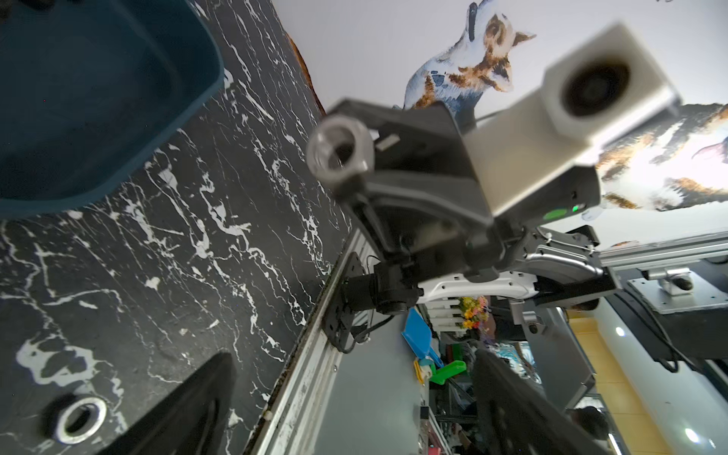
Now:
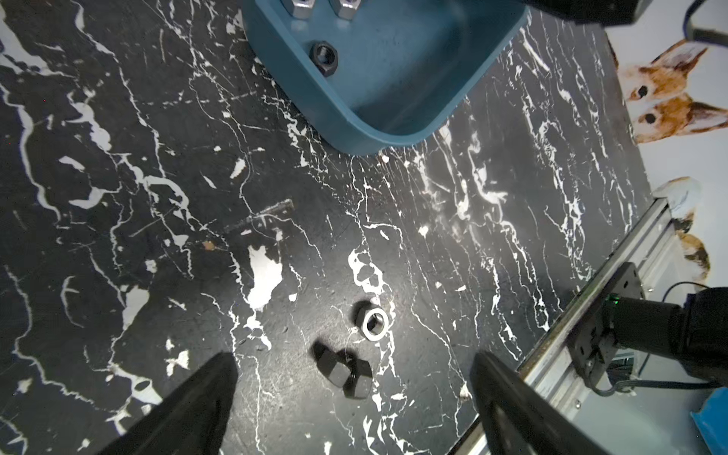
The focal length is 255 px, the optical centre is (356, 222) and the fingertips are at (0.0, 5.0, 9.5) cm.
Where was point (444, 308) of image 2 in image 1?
[195, 352]
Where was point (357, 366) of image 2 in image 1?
out of view
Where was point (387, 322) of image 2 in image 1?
[106, 407]
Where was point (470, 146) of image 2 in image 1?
[202, 187]
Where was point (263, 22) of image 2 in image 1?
out of view
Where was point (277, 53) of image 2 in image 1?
out of view
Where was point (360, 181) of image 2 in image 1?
[28, 249]
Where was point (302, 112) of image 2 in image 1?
out of view
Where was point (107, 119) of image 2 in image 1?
out of view
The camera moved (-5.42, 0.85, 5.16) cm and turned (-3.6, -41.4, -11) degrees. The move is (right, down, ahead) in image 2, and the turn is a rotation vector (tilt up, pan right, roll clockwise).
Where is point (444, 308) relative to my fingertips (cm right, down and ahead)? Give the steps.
In image 1: (195, 352)
Lens distortion: small
With the camera's turn undone = (195, 352) rotated by (3.6, 41.4, 11) degrees = (381, 302)
Shift in x = 381 − 444 = -63 px
Pixels from centre = 381 − 356 = 25 px
Depth = (focal length × move right − pixels from centre × move ahead) ÷ shift = (255 × (-5.42) − 25 × 5.16) ÷ (-63) = (-1382.1 − 129) ÷ (-63) = -1511.1 ÷ (-63) = 24.0 cm
Right of the camera ≈ 8.3 cm
Down from the camera ≈ 7.7 cm
From the fingertips = (right, down, depth) − fingertips = (8.3, 7.7, 24.0) − (0.0, 5.0, 9.5) = (8.3, 2.7, 14.5) cm
Would closing now pinch that exact spot? no
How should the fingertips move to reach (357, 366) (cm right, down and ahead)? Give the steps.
In image 1: out of view, so can't triangulate
Depth by eye ≈ 18.6 cm
Right of the camera ≈ 0.1 cm
Down from the camera ≈ 9.9 cm
From the fingertips = (right, down, depth) − fingertips = (0.1, 9.9, 18.6) − (0.0, 5.0, 9.5) = (0.1, 4.9, 9.1) cm
Would closing now pinch that exact spot? no
